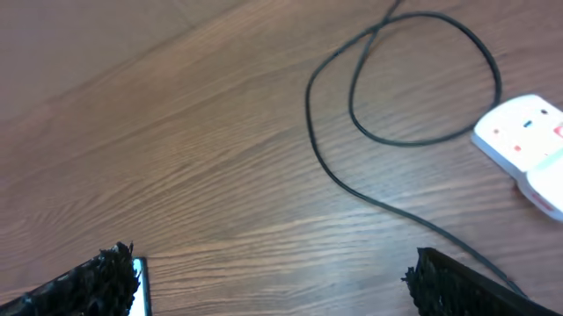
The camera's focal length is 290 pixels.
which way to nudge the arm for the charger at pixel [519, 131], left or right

right

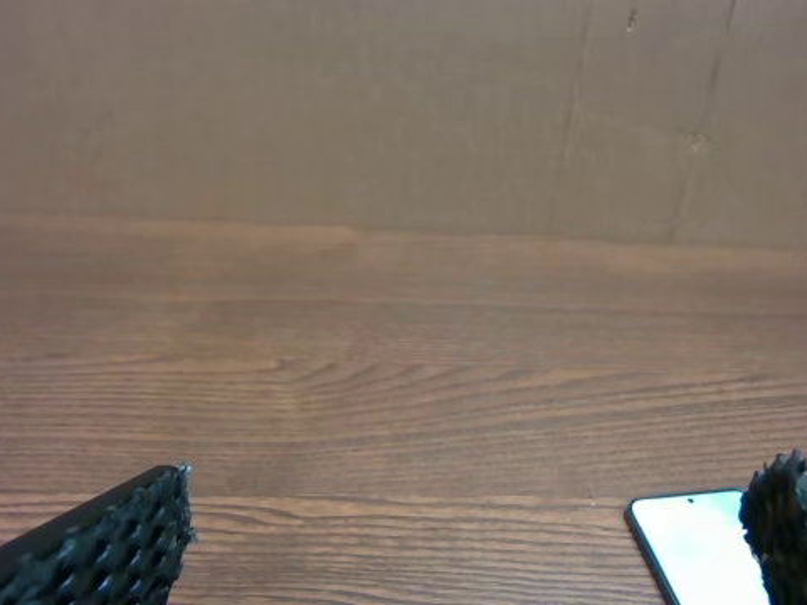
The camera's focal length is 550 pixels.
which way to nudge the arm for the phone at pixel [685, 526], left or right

right

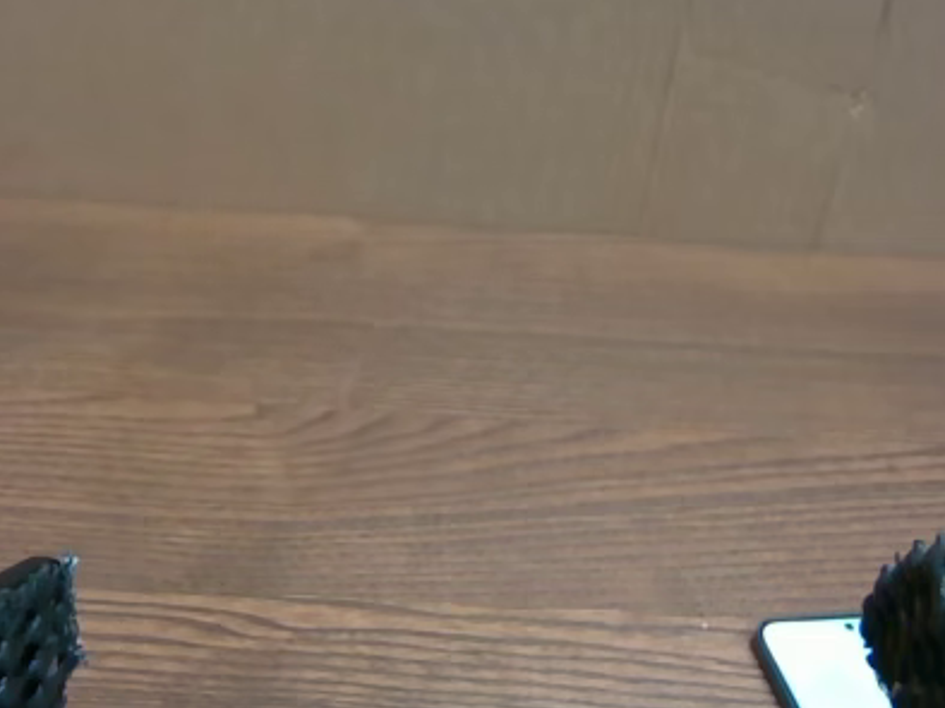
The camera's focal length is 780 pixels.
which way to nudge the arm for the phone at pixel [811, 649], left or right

right

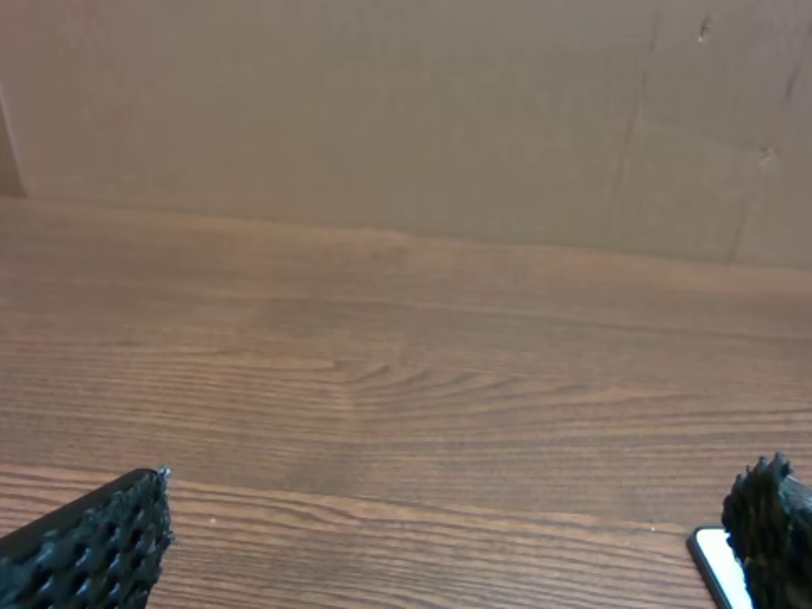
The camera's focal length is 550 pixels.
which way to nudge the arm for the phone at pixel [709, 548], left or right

right

